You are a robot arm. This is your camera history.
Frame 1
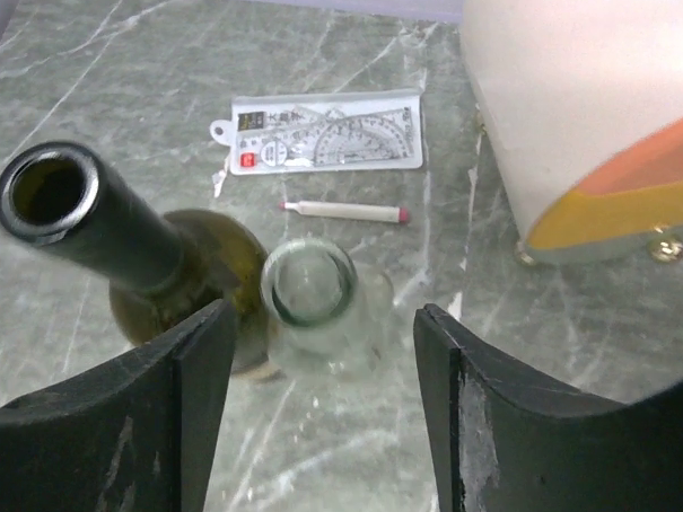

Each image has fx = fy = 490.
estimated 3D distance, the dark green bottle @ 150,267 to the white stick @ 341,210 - 27.2 cm
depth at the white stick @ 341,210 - 42.6 cm
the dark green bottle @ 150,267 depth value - 16.5 cm
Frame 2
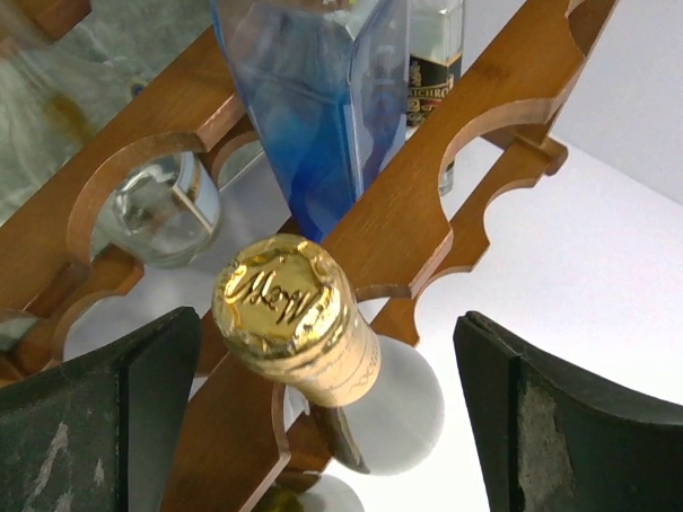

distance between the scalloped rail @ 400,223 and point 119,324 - 40.5 cm
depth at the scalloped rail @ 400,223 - 18.2 cm
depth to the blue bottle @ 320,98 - 19.0 cm
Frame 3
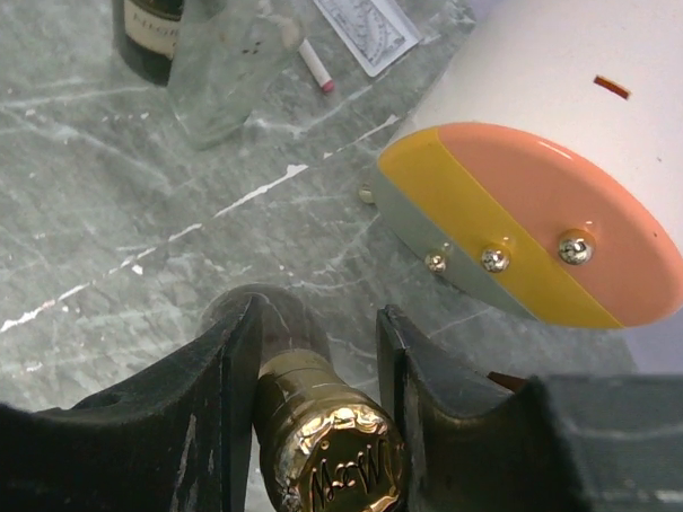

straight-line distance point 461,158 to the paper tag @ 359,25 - 25.2 cm
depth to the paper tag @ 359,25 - 49.1 cm
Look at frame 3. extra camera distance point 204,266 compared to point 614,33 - 12.3 cm
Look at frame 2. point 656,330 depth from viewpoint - 50.8 cm
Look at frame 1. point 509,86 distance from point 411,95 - 18.5 cm
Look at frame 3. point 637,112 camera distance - 28.2 cm
